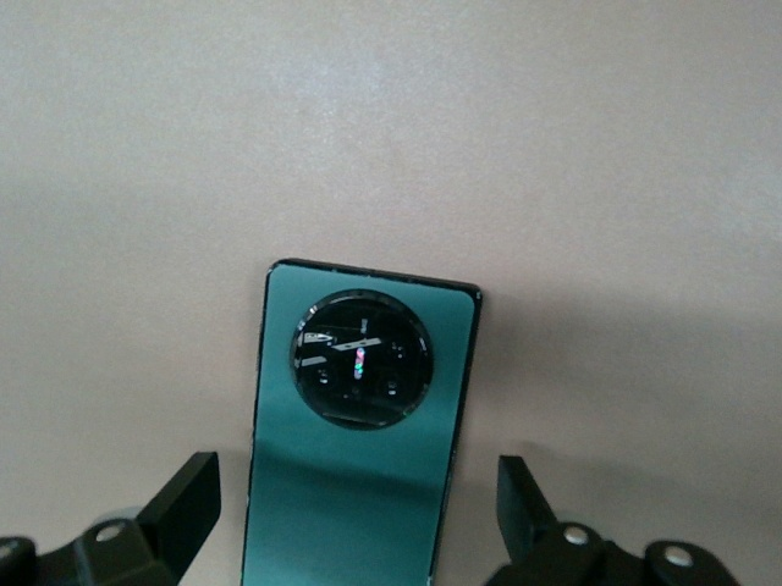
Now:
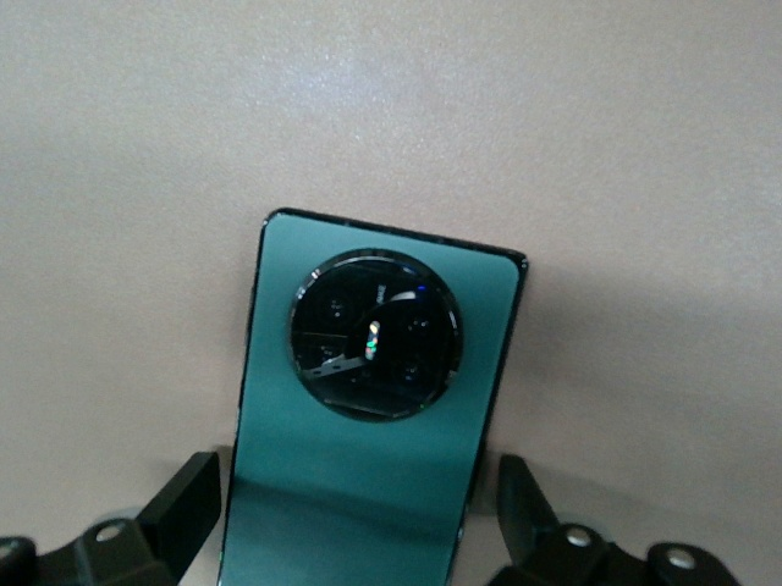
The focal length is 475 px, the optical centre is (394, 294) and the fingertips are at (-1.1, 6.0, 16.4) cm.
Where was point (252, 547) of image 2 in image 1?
[274, 514]
